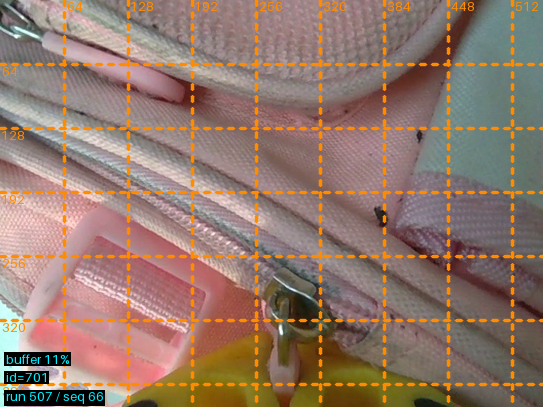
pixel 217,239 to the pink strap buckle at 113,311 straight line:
1.1 inches
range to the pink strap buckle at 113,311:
3.3 inches
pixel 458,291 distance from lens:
2.9 inches
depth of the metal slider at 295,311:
2.9 inches
